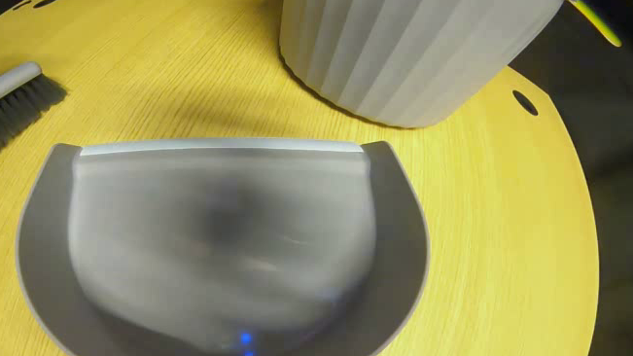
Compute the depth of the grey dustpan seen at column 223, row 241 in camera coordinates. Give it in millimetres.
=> Approx. 165 mm.
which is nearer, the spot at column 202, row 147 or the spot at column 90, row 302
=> The spot at column 90, row 302.
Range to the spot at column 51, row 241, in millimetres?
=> Approx. 118 mm.
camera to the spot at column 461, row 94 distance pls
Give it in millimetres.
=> Approx. 225 mm.
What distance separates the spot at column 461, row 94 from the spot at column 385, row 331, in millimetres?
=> Approx. 203 mm.
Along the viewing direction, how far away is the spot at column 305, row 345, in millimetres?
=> Approx. 141 mm.
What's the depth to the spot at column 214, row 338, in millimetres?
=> Approx. 134 mm.
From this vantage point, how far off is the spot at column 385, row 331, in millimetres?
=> Approx. 125 mm.
